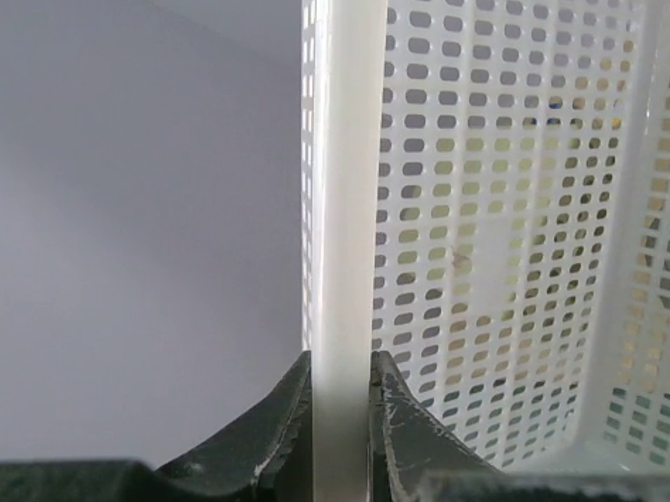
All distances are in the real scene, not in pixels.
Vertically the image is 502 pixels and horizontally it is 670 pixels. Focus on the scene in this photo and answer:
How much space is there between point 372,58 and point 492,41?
14.2 centimetres

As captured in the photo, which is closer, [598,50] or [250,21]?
[598,50]

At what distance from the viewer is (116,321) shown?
581mm

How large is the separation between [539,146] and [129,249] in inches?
18.85

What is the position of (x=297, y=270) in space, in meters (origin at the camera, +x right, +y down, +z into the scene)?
(-0.046, 0.025, 0.689)

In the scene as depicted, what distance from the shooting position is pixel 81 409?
54.4 centimetres

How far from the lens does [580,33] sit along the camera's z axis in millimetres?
249

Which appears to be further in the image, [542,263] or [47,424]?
[47,424]

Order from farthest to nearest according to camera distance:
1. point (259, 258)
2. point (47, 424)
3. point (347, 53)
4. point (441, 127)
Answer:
point (259, 258) → point (47, 424) → point (441, 127) → point (347, 53)

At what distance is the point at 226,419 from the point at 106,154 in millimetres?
319

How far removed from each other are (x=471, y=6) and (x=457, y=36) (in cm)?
1.4

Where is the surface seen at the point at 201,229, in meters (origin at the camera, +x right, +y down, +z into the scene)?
(-0.153, -0.024, 0.650)

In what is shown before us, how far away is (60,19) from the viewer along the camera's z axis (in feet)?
2.12

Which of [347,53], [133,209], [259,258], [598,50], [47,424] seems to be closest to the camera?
[347,53]

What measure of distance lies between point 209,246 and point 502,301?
0.45m

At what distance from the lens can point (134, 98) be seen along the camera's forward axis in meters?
0.66

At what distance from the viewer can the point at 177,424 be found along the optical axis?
1.893ft

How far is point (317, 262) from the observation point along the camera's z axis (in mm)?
113

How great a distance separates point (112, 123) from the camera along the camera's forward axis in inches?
25.22

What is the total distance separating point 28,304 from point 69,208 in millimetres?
107

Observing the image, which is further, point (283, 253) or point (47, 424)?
point (283, 253)

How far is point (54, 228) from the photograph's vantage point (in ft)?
1.91

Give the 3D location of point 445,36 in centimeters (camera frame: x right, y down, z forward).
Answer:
(4.4, -8.4, 21.5)
